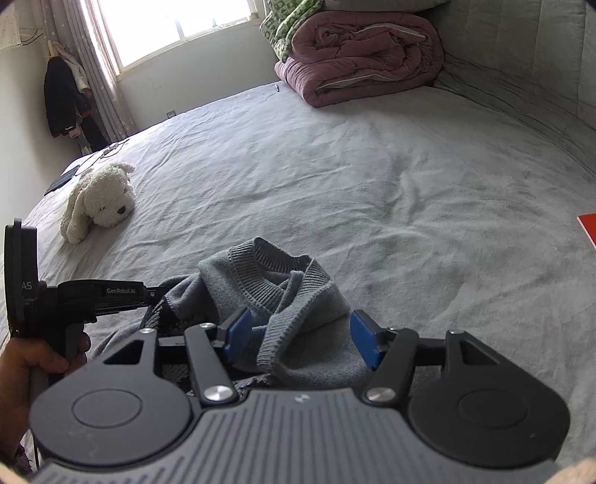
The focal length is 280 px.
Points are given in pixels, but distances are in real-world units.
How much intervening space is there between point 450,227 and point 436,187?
8.9cm

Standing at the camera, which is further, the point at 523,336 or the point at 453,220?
the point at 453,220

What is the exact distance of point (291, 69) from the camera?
83.3 cm

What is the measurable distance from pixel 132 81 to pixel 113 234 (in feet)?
7.482

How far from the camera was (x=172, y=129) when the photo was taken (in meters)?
1.034

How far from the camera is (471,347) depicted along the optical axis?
73mm

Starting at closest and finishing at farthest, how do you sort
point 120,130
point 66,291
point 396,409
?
point 396,409, point 66,291, point 120,130

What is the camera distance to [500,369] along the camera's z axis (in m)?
0.055

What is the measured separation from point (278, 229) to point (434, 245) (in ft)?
0.651

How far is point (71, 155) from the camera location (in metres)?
1.834

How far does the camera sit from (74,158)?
186.6 centimetres

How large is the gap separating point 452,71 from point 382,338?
944mm

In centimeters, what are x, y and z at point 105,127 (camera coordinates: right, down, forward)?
(-177.9, -109.9, 190.1)

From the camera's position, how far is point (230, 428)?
1.76 inches

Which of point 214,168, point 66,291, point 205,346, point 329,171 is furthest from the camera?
point 214,168

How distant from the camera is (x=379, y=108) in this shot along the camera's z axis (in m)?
0.637

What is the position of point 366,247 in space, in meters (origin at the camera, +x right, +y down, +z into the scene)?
(0.077, 0.000, 0.311)

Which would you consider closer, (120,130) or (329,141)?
(329,141)

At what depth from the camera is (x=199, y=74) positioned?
6.353 ft

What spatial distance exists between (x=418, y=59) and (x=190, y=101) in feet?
6.776

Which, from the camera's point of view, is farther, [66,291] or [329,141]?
[329,141]

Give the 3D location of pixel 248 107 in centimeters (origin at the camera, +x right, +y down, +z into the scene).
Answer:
(-19.5, -53.4, 95.0)

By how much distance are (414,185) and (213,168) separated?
0.420 metres
